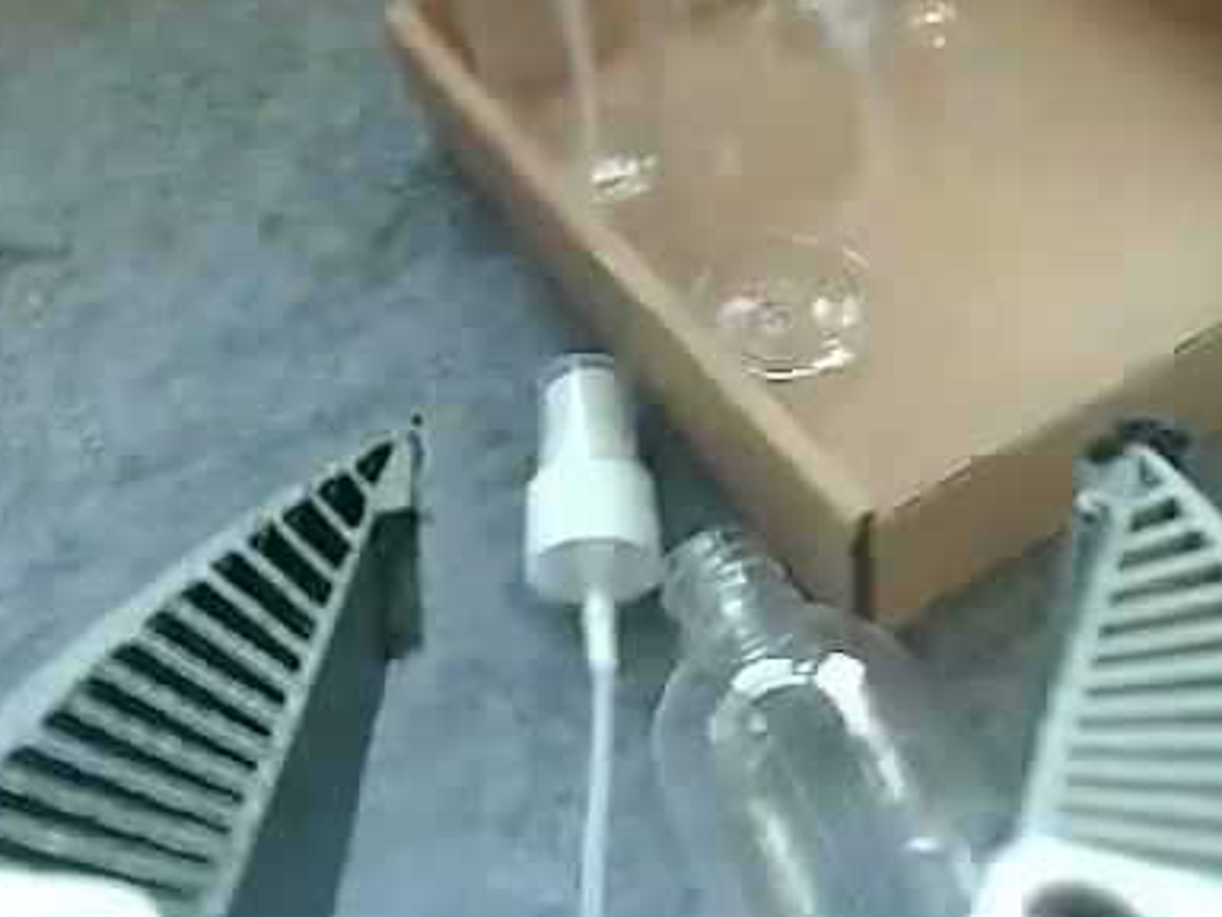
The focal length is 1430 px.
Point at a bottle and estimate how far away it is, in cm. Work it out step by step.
Location: (825, 807)
Endpoints: (676, 824), (943, 727)
Apparent size = √((943 - 676)² + (824 - 727)²) = 284 px
Actual size ≈ 4.4 cm
Depth = focal length · actual size / apparent size = 1430 · 4.4 / 284 = 22.2 cm
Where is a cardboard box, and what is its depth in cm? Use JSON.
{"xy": [1214, 163], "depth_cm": 28.2}
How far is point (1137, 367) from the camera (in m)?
0.21
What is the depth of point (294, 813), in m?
0.10
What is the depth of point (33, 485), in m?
0.29
